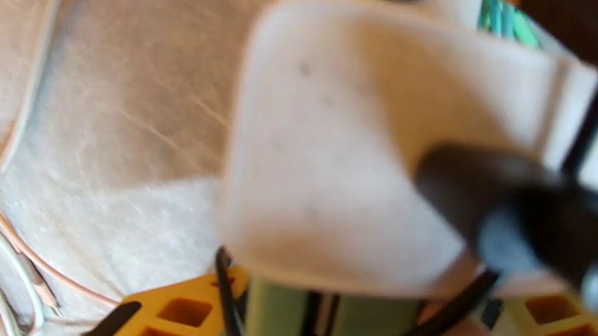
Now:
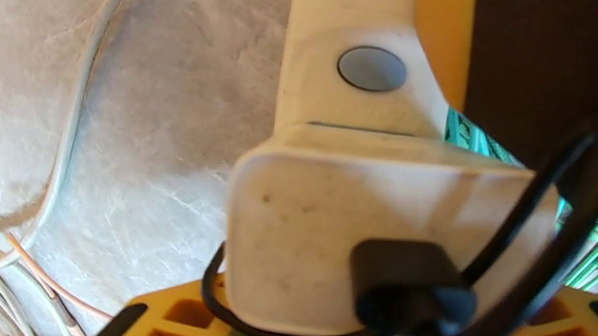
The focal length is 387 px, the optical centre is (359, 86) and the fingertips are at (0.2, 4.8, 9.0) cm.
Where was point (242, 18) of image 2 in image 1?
out of view
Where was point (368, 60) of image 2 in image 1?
out of view
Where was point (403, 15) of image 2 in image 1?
out of view
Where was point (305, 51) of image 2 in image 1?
out of view
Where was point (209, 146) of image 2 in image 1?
[195, 68]
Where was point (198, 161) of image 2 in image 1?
[181, 86]
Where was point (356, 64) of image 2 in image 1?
out of view
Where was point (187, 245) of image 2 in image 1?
[163, 187]
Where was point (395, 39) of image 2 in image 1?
out of view
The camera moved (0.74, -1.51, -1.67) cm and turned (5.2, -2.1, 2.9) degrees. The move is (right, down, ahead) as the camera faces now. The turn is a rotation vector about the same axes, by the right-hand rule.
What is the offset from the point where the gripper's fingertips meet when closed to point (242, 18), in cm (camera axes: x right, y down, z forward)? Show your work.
Match in image 1: out of view, so can't triangulate
Depth ≈ 13.2 cm
Right of the camera ≈ -4.2 cm
Down from the camera ≈ -2.4 cm
Offset = (right, down, depth) - fingertips = (-4.2, -2.4, 13.2) - (0.2, 4.8, 9.0) = (-4.4, -7.2, 4.2) cm
Is that point where the fingertips would close? no
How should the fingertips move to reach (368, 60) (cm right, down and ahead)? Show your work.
Match in image 1: out of view, so can't triangulate
Depth ≈ 9.7 cm
Right of the camera = (x - centre x) · depth / focal length = (368 - 359) · 9.7 / 387 = 0.2 cm
Down from the camera = (y - centre y) · depth / focal length = (60 - 86) · 9.7 / 387 = -0.7 cm
Offset = (right, down, depth) - fingertips = (0.2, -0.7, 9.7) - (0.2, 4.8, 9.0) = (0.0, -5.5, 0.7) cm
Is that point where the fingertips would close? no
